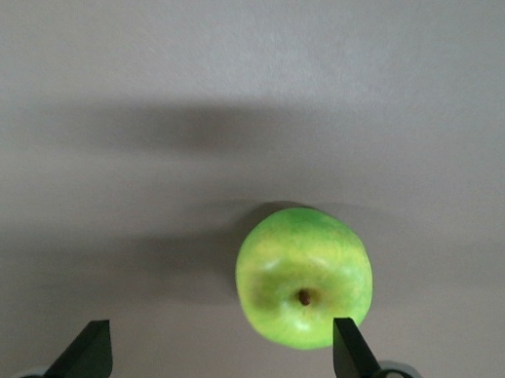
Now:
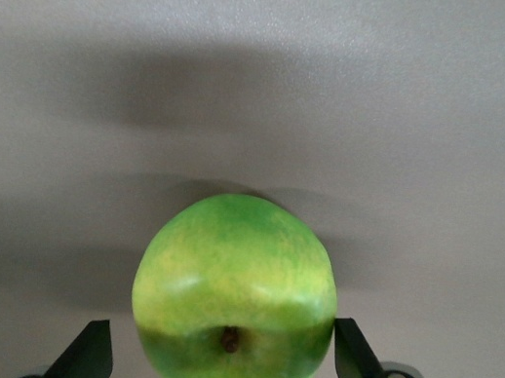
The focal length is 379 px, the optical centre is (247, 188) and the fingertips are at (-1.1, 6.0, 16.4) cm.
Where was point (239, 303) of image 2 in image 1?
[309, 269]
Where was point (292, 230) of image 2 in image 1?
[337, 226]
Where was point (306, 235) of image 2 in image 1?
[346, 229]
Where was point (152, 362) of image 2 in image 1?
[253, 320]
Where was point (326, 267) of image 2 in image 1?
[362, 248]
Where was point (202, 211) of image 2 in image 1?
[277, 219]
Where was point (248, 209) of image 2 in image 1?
[307, 215]
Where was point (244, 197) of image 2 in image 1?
[302, 209]
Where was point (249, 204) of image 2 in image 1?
[306, 212]
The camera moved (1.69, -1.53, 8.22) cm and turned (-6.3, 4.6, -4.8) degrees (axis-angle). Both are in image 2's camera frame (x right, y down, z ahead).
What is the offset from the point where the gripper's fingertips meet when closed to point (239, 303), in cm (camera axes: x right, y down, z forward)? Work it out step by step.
Same point in image 1: (309, 269)
Lens distortion: small
Corrected for the turn = (309, 269) rotated by (6.3, -4.6, 4.8) degrees = (272, 229)
Disparity in y = 229 − 303 = -74 px
Pixels from centre = 229 − 188 = 41 px
Depth = (focal length × move down − pixels from centre × move ahead) ÷ disparity = (379 × (-1.53) − 41 × 8.22) ÷ (-74) = (-579.87 − 337.02) ÷ (-74) = -916.89 ÷ (-74) = 12.4 cm
Right of the camera = (x − centre x) × depth ÷ focal length = (239 − 247) × 12.4 ÷ 379 = -0.3 cm
Down from the camera = (y − centre y) × depth ÷ focal length = (303 − 188) × 12.4 ÷ 379 = 3.8 cm
From the fingertips = (right, down, depth) − fingertips = (-0.3, 3.8, 12.4) − (-1.1, 6.0, 16.4) = (0.8, -2.2, -4.0) cm
If I closed now, would that point be between the fingertips? no
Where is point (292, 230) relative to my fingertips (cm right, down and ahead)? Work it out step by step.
Same point in image 1: (337, 226)
Lens distortion: small
Corrected for the turn = (337, 226) rotated by (6.3, -4.6, 4.8) degrees = (303, 190)
Disparity in y = 190 − 230 = -40 px
Pixels from centre = 190 − 188 = 2 px
Depth = (focal length × move down − pixels from centre × move ahead) ÷ disparity = (379 × (-1.53) − 2 × 8.22) ÷ (-40) = (-579.87 − 16.44) ÷ (-40) = -596.31 ÷ (-40) = 14.9 cm
Right of the camera = (x − centre x) × depth ÷ focal length = (292 − 247) × 14.9 ÷ 379 = 1.8 cm
Down from the camera = (y − centre y) × depth ÷ focal length = (230 − 188) × 14.9 ÷ 379 = 1.7 cm
From the fingertips = (right, down, depth) − fingertips = (1.8, 1.7, 14.9) − (-1.1, 6.0, 16.4) = (2.9, -4.3, -1.5) cm
If I closed now, would that point be between the fingertips? no
